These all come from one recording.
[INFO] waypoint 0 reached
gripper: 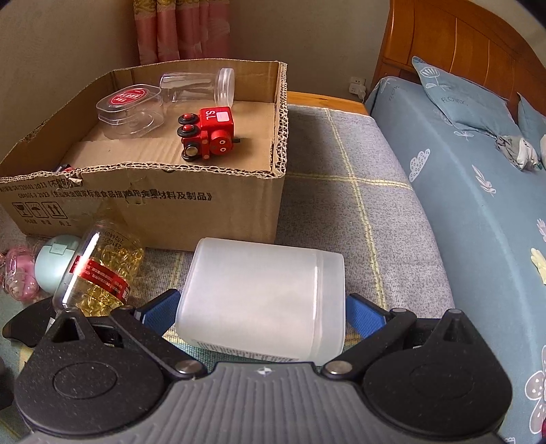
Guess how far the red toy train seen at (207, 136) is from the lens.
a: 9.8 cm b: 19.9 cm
b
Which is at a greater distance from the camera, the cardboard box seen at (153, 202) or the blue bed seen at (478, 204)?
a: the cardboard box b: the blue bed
b
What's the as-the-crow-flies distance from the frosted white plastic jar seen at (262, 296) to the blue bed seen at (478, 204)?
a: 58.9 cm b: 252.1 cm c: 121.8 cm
a
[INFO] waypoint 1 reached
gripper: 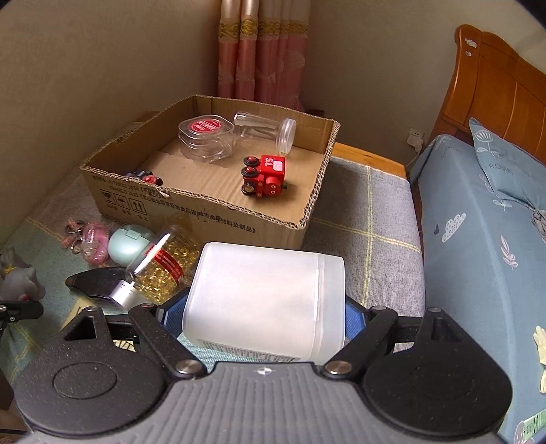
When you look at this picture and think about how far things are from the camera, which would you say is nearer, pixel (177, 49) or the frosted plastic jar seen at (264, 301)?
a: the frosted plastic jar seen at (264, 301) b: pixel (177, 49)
a
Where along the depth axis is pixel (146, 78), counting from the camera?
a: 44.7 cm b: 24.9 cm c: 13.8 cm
a
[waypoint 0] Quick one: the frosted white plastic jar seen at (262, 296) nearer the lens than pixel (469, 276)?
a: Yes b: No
a
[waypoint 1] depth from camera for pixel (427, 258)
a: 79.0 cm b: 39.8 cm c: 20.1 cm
a
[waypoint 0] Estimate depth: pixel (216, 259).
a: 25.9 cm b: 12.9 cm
b
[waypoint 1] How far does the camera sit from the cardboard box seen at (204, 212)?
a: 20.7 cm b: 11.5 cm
a
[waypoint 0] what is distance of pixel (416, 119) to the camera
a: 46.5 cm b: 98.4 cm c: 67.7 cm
c
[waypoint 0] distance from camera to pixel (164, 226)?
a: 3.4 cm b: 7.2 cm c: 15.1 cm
c
